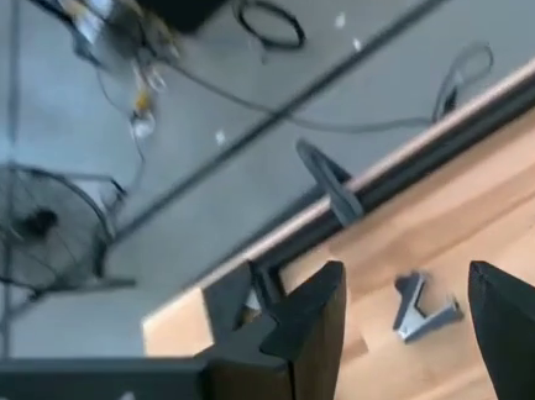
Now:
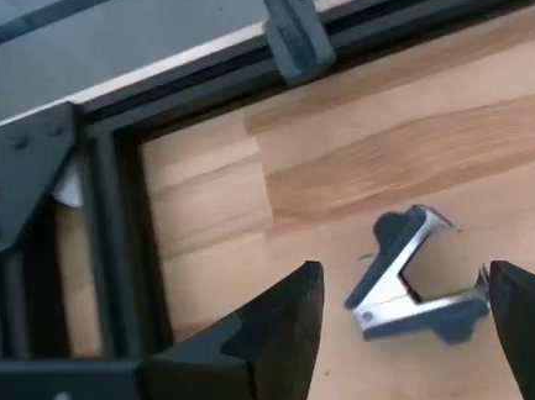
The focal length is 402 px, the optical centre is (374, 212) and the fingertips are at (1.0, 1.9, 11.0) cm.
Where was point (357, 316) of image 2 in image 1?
[400, 332]
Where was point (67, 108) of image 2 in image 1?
[246, 261]
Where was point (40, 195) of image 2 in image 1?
[239, 306]
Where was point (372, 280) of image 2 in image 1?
[403, 313]
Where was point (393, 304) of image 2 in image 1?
[413, 321]
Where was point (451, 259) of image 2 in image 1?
[437, 295]
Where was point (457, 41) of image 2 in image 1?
[421, 187]
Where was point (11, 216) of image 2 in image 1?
[228, 320]
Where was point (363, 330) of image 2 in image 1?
[404, 339]
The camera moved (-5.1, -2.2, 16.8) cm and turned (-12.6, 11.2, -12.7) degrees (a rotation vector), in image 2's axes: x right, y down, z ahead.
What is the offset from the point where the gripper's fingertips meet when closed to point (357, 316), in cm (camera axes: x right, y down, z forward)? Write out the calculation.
In image 1: (400, 332)
Lens distortion: small
Without the rotation = (400, 332) rotated by (12.6, -11.2, 12.7) degrees = (305, 236)
Parallax in y = 236 - 316 = -80 px
Pixels from centre = 236 - 212 = 24 px
Depth = (focal length * move down - pixels from centre * move ahead) / parallax = (402 * (-2.2) - 24 * 16.8) / (-80) = (-884.4 - 403.2) / (-80) = -1287.6 / (-80) = 16.1 cm
Right of the camera = (x - centre x) * depth / focal length = (357 - 374) * 16.1 / 402 = -0.7 cm
Down from the camera = (y - centre y) * depth / focal length = (316 - 212) * 16.1 / 402 = 4.2 cm
Offset = (right, down, depth) - fingertips = (-0.7, 4.2, 16.1) - (1.0, 1.9, 11.0) = (-1.7, 2.3, 5.1) cm
Between the fingers? no
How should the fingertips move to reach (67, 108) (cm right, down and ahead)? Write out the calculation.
In image 1: (246, 261)
Lens distortion: small
Without the rotation = (246, 261) rotated by (12.6, -11.2, 12.7) degrees = (153, 132)
Parallax in x = 153 - 67 = 86 px
Pixels from centre = 153 - 374 = -221 px
Depth = (focal length * move right - pixels from centre * move ahead) / parallax = (402 * (-5.1) - (-221) * 16.8) / 86 = (-2050.2 - (-3712.8)) / 86 = 1662.6 / 86 = 19.3 cm
Right of the camera ≈ -15.0 cm
Down from the camera ≈ -5.1 cm
Offset = (right, down, depth) - fingertips = (-15.0, -5.1, 19.3) - (1.0, 1.9, 11.0) = (-16.0, -7.0, 8.3) cm
Between the fingers? no
